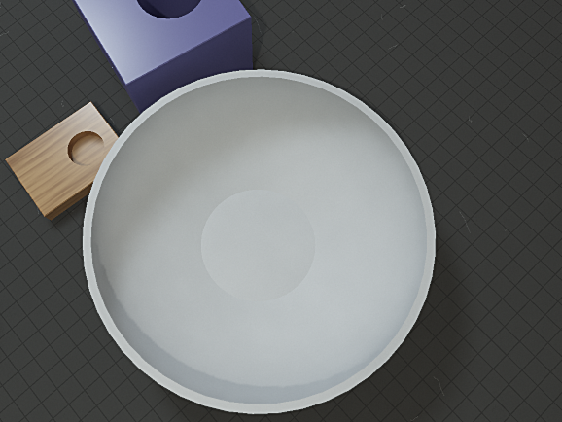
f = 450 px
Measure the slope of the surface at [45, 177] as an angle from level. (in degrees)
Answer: 0
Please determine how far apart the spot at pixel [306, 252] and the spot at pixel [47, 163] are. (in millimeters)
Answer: 192
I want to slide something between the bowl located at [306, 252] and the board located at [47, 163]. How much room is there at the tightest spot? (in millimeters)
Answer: 24
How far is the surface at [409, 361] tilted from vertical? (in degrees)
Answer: 90
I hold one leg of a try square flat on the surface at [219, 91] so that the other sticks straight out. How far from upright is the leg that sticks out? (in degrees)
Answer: 77
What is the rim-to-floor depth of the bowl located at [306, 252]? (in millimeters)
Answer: 50
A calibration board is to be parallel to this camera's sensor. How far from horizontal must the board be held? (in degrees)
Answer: 16
